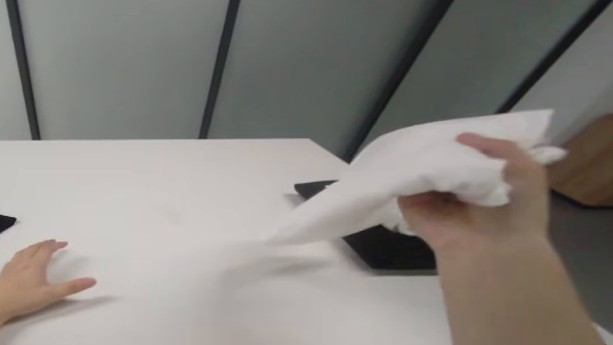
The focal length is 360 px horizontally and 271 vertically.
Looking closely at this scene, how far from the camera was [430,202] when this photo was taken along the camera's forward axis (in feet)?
1.23

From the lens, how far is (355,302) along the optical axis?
50.8 centimetres

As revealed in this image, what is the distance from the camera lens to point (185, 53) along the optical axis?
192.7 cm

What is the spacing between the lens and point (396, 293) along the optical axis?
551 millimetres

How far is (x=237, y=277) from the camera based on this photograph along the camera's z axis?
50.3 centimetres

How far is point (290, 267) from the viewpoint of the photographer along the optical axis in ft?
1.81

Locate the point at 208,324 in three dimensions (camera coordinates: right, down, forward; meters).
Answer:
(-0.092, 0.229, 0.387)

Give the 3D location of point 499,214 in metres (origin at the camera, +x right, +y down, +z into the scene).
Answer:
(0.121, 0.045, 0.340)

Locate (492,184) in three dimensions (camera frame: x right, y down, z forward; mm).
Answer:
(103, 15, 305)

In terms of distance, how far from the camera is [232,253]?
564mm

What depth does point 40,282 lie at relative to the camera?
31.6cm

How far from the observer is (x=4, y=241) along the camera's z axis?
1.342ft

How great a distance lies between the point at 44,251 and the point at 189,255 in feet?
0.74
